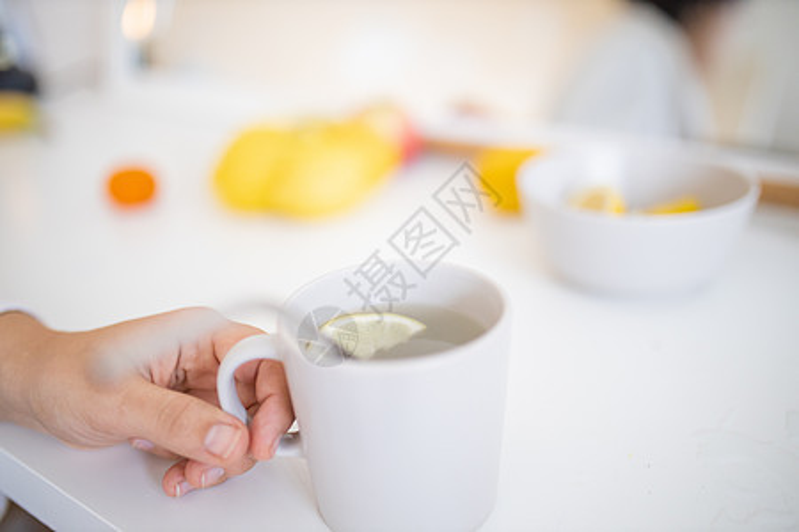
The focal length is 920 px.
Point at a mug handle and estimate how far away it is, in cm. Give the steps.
Position in the image: (229, 385)
Endpoints: (235, 346), (279, 454)
Size in pixels = √((279 − 235)² + (454 − 346)²) = 117 px
Real size ≈ 4.7 cm
Depth = focal length × real size ÷ size in pixels = 920 × 4.7 ÷ 117 = 37.0 cm
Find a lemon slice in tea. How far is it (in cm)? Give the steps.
Position in the image: (370, 332)
Endpoints: (322, 334), (425, 327)
Size in pixels = √((425 − 322)² + (334 − 327)²) = 103 px
Real size ≈ 4.4 cm
Depth = focal length × real size ÷ size in pixels = 920 × 4.4 ÷ 103 = 39.3 cm
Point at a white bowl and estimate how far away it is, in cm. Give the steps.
Position in the image: (636, 234)
Endpoints: (524, 210), (744, 224)
Size in pixels = √((744 − 524)² + (224 − 210)²) = 220 px
Real size ≈ 13.3 cm
Depth = focal length × real size ÷ size in pixels = 920 × 13.3 ÷ 220 = 55.6 cm
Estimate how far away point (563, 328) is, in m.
0.538
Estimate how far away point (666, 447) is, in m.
0.434
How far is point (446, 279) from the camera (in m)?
0.395
